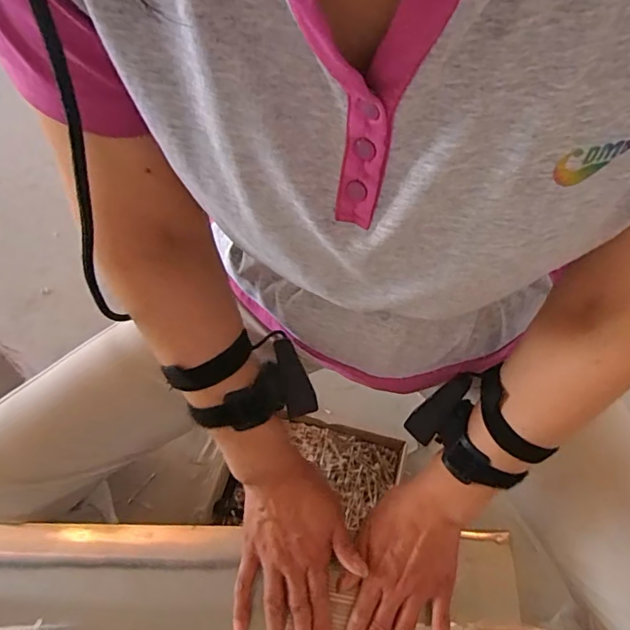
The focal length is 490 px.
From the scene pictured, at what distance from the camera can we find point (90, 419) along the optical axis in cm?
51.3

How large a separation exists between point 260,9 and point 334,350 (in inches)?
11.16

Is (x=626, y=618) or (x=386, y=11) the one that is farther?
(x=626, y=618)

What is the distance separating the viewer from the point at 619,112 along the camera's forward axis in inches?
7.03

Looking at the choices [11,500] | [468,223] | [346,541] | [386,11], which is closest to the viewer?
[386,11]

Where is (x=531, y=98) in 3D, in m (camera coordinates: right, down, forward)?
(0.079, -0.078, 0.178)

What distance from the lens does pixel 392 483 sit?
92.6cm

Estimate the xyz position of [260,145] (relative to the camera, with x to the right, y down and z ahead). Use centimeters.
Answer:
(-2.3, -7.3, 22.0)

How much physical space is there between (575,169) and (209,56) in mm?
150

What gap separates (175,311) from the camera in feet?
1.166

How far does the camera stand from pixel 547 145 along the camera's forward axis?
0.624 ft

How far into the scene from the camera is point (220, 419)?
0.400m

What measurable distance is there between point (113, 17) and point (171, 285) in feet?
0.582

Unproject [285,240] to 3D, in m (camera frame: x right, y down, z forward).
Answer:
(-0.015, -0.039, 0.265)

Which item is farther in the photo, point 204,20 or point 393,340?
point 393,340

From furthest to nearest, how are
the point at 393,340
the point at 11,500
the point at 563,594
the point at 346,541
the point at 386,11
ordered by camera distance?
the point at 563,594, the point at 11,500, the point at 346,541, the point at 393,340, the point at 386,11

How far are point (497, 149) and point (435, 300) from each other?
10.2 cm

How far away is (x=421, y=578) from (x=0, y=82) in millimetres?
1724

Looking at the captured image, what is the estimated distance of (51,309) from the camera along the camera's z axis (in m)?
1.185

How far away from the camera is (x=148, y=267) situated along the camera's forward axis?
337mm

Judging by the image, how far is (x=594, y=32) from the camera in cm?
15.9

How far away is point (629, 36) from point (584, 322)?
182 mm

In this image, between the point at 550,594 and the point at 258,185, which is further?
the point at 550,594
